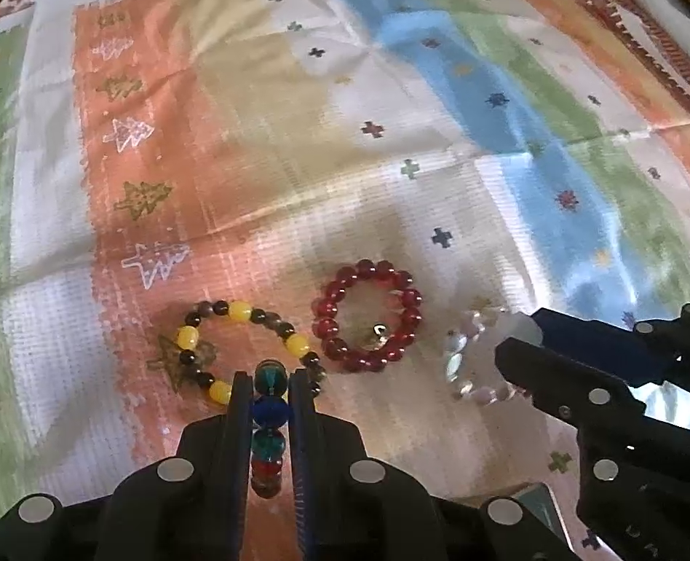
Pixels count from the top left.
whether the point at column 538, row 375 is farther from the viewer than the point at column 314, row 287 no
Depth reading at the point at column 618, row 482? Its depth is about 8.7 cm.
How far does the camera sit from the point at column 353, row 148? 34.0 cm, roughly.
Can you tell how far the point at column 407, row 344 is from the camera? It's 27.6 cm away.
How far is the point at column 504, row 96 from where the picture was taken? It's about 40.3 cm away.
Under 20 cm from the camera, the point at column 407, row 274? no
Give an estimate of the distance between the point at column 538, row 375 and the point at column 407, row 344. About 13.9 cm, straight-line.
